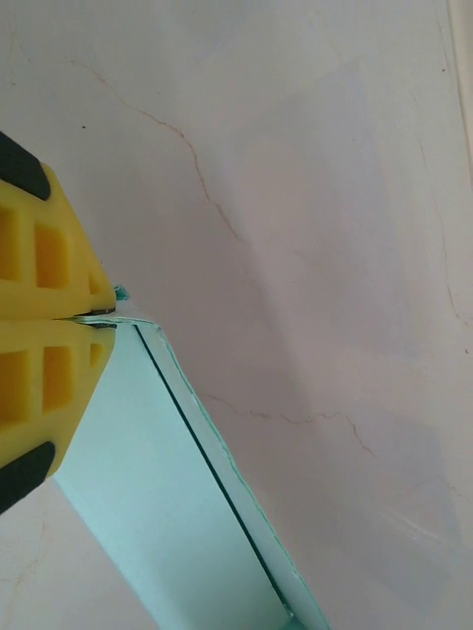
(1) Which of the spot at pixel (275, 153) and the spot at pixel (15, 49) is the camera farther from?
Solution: The spot at pixel (275, 153).
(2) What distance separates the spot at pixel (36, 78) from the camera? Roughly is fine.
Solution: 18 cm.
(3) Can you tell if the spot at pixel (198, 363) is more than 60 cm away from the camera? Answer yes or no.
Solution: No.
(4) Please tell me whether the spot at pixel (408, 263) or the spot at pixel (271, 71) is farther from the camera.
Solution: The spot at pixel (408, 263).
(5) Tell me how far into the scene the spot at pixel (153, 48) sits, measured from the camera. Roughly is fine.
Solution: 21 cm.
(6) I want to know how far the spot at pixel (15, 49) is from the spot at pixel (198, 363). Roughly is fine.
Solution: 18 cm.
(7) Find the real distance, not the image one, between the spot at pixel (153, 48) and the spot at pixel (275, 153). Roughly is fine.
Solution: 9 cm.
